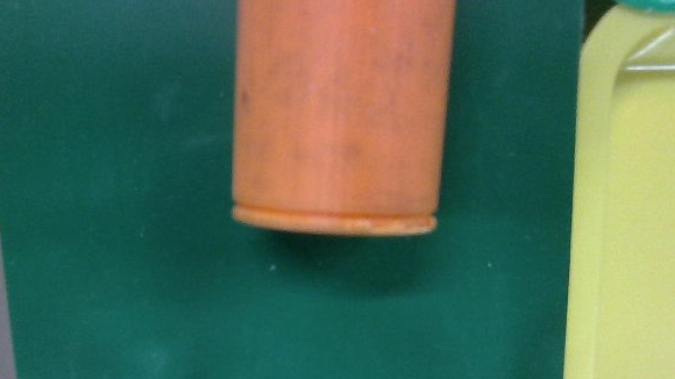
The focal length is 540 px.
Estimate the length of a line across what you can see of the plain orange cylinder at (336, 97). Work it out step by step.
True span ≈ 4.7 cm
Opposite edges: (235, 94), (445, 101)
Apparent span = √((445 - 235)² + (101 - 94)²) = 210 px
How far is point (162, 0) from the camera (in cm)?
13.2
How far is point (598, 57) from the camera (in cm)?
17.7
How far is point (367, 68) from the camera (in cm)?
10.8
